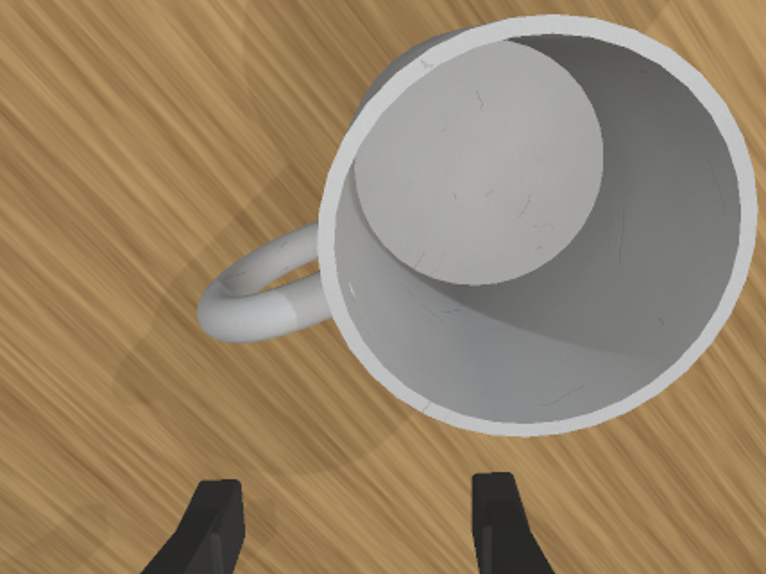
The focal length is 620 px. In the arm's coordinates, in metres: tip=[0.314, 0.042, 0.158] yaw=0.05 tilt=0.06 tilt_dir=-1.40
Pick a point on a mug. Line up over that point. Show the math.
Mug: pixel (518, 227)
Where the gripper would land: (369, 324)
Offset right in the picture ≈ 0.047 m
Offset up in the picture ≈ 0.033 m
Picture right, in the arm's axes = (cos(yaw), sin(yaw)) = (cos(0.05), sin(0.05)) = (0.999, 0.050)
Picture up, in the arm's axes = (-sin(yaw), cos(yaw)) = (-0.050, 0.999)
Move = offset right · picture right + offset up · picture up = 0.047 · (0.999, 0.050) + 0.033 · (-0.050, 0.999) = (0.045, 0.035) m
Goal = tip + move = (0.314, 0.042) + (0.045, 0.035) = (0.359, 0.077) m
Length of the move = √(0.045² + 0.035²) = 0.057 m
Lined up before moving (within 0.02 m)? 0.057 ≥ 0.02, so no
